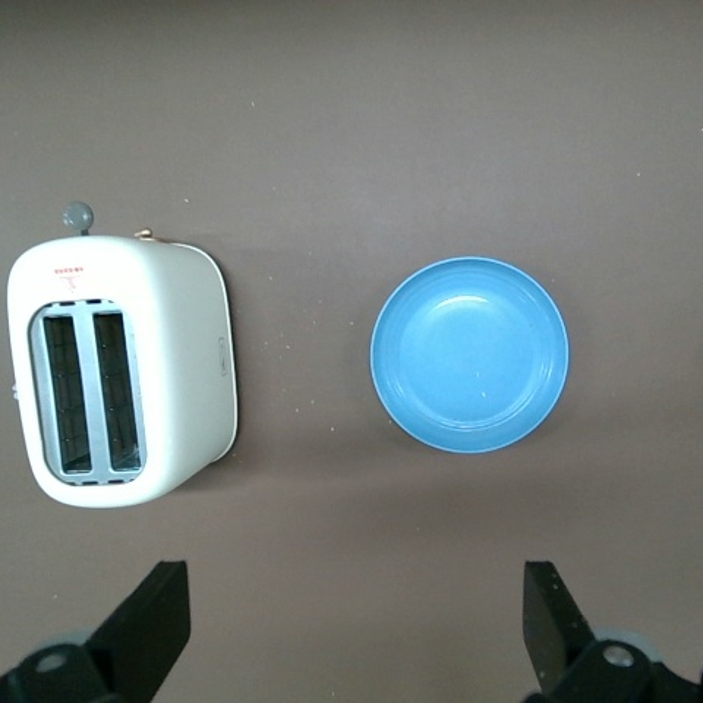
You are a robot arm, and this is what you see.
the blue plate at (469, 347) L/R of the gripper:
right
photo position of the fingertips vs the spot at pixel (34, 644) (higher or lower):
higher
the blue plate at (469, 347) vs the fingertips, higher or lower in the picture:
higher
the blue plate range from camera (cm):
58.8
